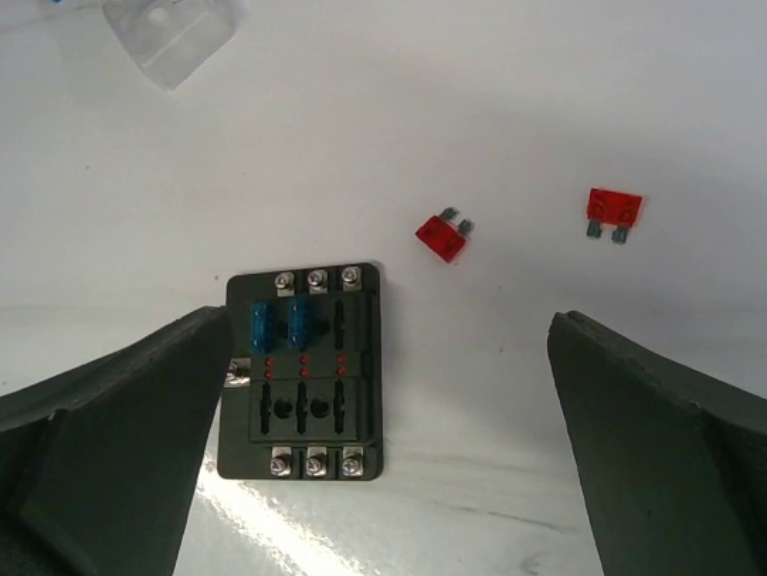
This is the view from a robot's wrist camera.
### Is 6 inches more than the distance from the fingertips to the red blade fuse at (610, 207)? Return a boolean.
true

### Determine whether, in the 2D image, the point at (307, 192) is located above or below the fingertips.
above

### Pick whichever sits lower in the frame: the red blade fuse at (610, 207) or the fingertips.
the fingertips

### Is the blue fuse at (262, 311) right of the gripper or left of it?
left

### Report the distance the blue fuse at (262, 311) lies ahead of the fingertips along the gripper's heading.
roughly 1.5 inches

